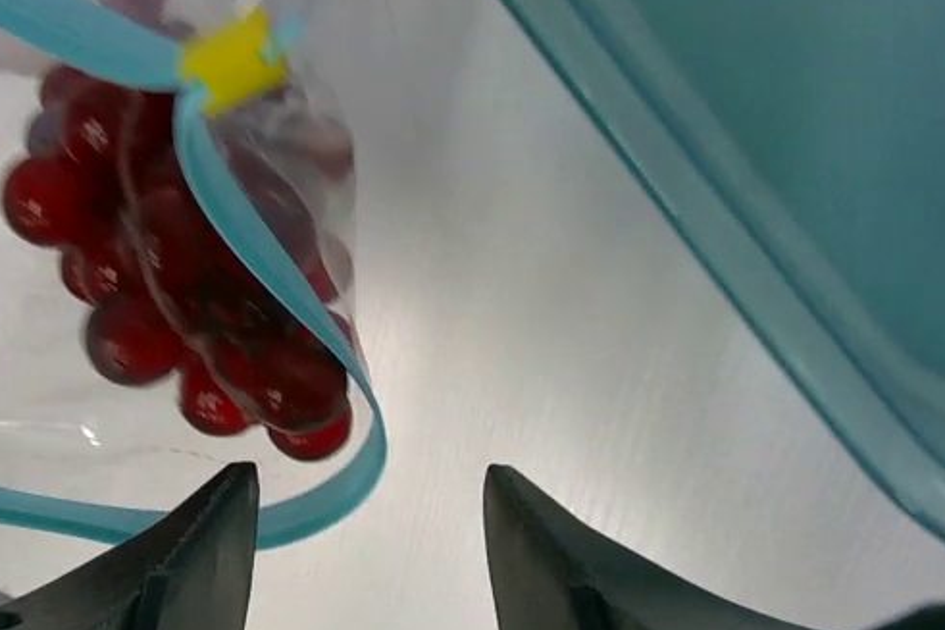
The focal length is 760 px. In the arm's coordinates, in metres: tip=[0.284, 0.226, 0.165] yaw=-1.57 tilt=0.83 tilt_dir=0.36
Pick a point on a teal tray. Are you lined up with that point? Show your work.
Teal tray: at (778, 66)
Where the gripper would land if lowered vertically: (517, 392)
Offset right in the picture: about 0.087 m
Offset up in the picture: about 0.112 m
Picture right, in the arm's axes = (cos(yaw), sin(yaw)) = (cos(-1.57), sin(-1.57)) = (0.001, -1.000)
Picture up, in the arm's axes = (-sin(yaw), cos(yaw)) = (1.000, 0.001)
Move = offset right * picture right + offset up * picture up = 0.087 * (0.001, -1.000) + 0.112 * (1.000, 0.001) = (0.112, -0.087) m
Goal = tip + move = (0.284, 0.226) + (0.112, -0.087) = (0.396, 0.139) m
Distance to move = sqrt(0.112^2 + (-0.087)^2) = 0.142 m
Lined up (within 0.02 m)? 0.142 >= 0.02, so no
